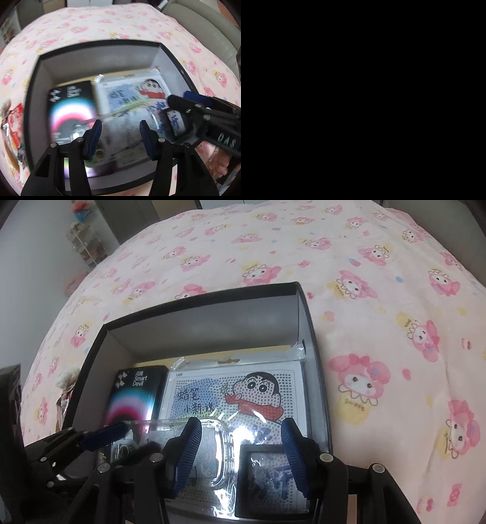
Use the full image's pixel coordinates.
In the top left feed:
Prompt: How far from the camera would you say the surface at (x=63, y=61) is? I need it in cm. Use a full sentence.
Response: The camera sees the surface at (x=63, y=61) at a depth of 16.5 cm.

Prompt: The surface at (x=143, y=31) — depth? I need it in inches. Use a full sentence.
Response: The camera is separated from the surface at (x=143, y=31) by 15.2 in.

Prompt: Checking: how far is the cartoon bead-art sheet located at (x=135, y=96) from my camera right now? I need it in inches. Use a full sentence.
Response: The camera sees the cartoon bead-art sheet located at (x=135, y=96) at a depth of 7.4 in.

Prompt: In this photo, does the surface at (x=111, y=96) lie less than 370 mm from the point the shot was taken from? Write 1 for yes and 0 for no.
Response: 1

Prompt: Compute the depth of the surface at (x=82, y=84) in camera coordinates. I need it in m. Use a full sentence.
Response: The estimated depth of the surface at (x=82, y=84) from the camera is 0.180 m.

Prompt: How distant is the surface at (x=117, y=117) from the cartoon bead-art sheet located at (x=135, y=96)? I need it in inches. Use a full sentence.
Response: The Euclidean distance from the cartoon bead-art sheet located at (x=135, y=96) to the surface at (x=117, y=117) measures 2.2 in.

